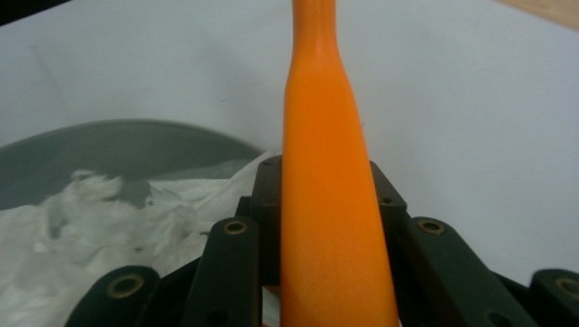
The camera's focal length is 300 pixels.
How far away from the viewer does the orange handle sit in mm? Return JSON. Answer: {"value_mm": 75}
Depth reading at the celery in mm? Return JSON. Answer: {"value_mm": null}
What's the camera's distance to the point at (567, 116) in mm? Return JSON. Answer: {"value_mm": 164}
